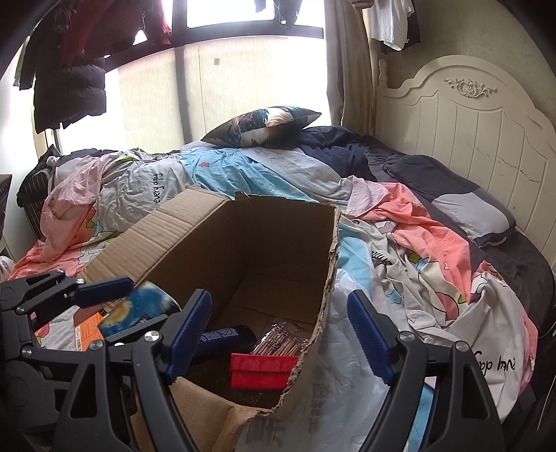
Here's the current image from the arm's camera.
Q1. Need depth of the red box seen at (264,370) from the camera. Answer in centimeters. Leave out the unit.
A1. 17.4

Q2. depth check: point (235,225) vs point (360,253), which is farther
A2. point (360,253)

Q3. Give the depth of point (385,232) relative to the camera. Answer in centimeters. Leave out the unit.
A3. 46.6

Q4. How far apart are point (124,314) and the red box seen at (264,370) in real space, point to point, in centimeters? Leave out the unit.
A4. 13.3

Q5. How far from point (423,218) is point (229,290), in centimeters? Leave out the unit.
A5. 48.4

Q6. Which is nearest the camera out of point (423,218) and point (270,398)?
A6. point (270,398)

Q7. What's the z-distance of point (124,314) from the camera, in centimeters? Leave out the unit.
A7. 11.6

